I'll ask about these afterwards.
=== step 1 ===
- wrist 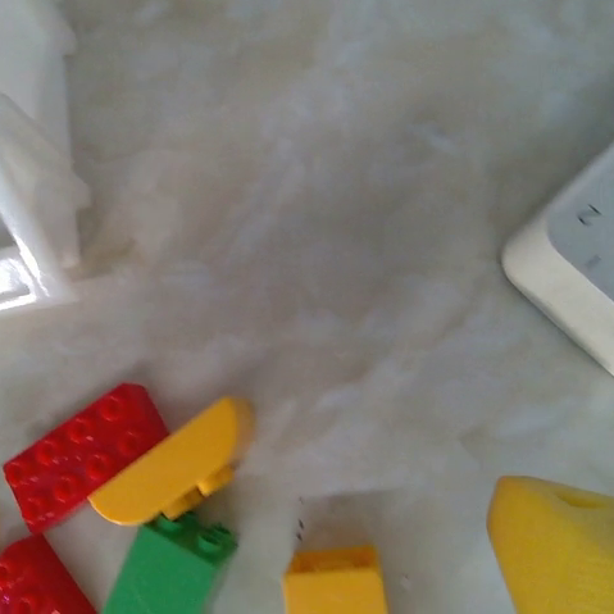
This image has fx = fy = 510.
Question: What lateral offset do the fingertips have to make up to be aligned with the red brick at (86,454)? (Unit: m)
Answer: The side-to-side move that centers the gripper on the red brick at (86,454) is 0.061 m to the left.

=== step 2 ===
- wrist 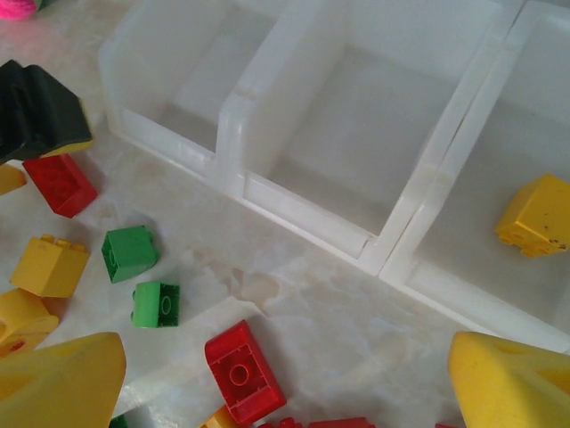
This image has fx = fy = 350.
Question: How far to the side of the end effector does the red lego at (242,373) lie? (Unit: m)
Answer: The side-to-side move that centers the gripper on the red lego at (242,373) is 0.029 m to the left.

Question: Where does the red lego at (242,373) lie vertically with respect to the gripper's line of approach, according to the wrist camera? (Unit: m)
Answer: The up/down offset of the red lego at (242,373) from the tool axis, in the gripper's own frame, is 0.122 m down.

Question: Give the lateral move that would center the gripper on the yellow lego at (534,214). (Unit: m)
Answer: Compared with the fingertips, the yellow lego at (534,214) sits off to the side by 0.153 m to the right.

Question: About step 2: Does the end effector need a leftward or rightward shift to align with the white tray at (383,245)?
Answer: The side of the gripper that the white tray at (383,245) is on is the right.

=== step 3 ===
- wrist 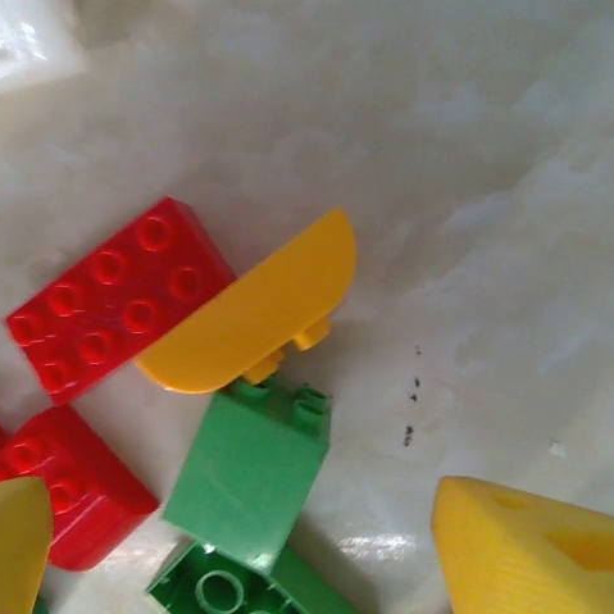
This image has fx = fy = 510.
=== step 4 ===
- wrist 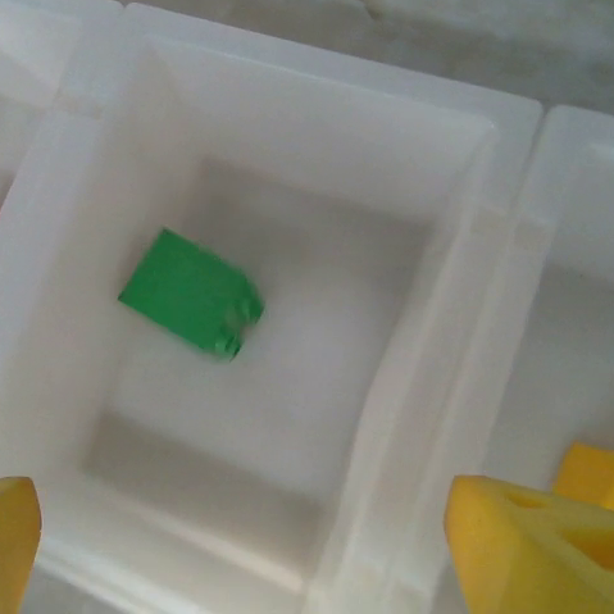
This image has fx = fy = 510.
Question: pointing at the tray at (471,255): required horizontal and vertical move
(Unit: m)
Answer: To line the gripper up with the tray at (471,255), it should move 0.056 m to the right and 0.032 m up.

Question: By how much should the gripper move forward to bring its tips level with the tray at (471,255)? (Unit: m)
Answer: The along-axis distance from the fingertips to the tray at (471,255) works out to 0.047 m.

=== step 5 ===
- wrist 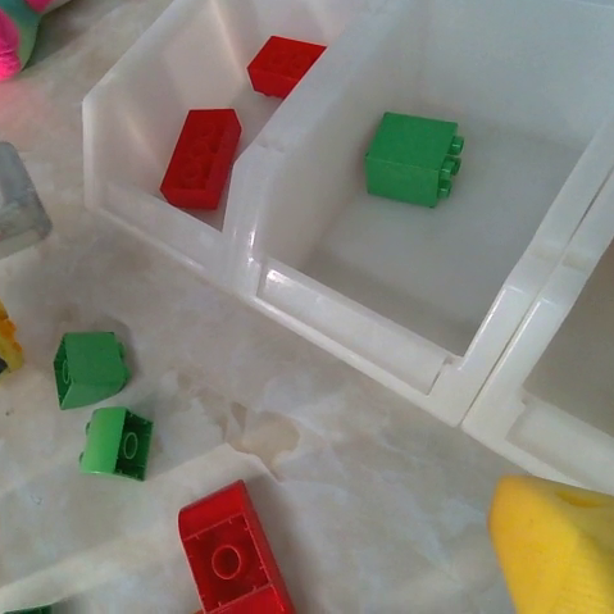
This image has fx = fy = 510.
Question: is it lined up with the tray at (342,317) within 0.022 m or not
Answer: No

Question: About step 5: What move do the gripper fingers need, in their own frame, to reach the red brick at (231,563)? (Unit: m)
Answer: I can touch the red brick at (231,563) with my fingertips by moving 0.004 m to the left, 0.117 m down and 0.077 m forward.

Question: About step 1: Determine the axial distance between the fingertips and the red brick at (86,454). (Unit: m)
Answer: Along the gripper's pointing direction, the red brick at (86,454) lies ahead of the fingertips by 0.085 m.

